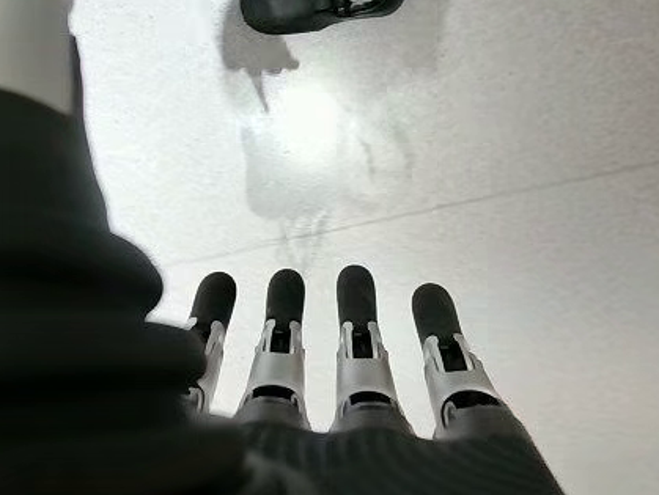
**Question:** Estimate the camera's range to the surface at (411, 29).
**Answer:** About 61.3 centimetres.

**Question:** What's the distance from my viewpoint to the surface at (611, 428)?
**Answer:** The camera is 87.7 centimetres from the surface at (611, 428).

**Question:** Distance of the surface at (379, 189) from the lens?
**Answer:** About 68.2 centimetres.

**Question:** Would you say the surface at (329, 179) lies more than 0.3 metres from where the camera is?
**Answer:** yes

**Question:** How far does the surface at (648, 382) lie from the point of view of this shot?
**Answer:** The depth is 85.9 centimetres.

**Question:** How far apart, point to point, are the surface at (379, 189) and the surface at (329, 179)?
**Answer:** That's roughly 7.3 centimetres.

